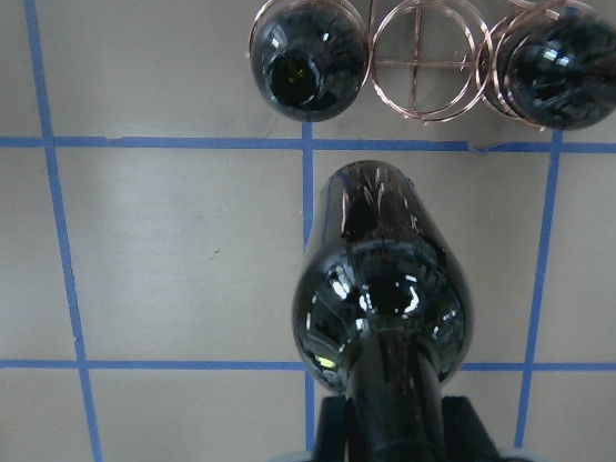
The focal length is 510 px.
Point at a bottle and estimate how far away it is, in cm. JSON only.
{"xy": [306, 81], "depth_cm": 23.0}
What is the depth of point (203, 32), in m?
0.459
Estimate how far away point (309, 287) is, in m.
0.196
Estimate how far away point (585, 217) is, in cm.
51.3
